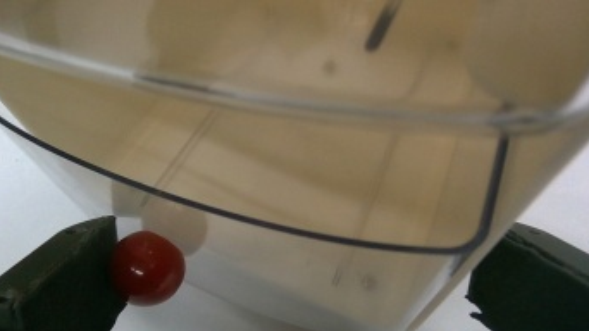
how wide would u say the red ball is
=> 1.8 cm
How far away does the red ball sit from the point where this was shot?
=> 8.6 cm
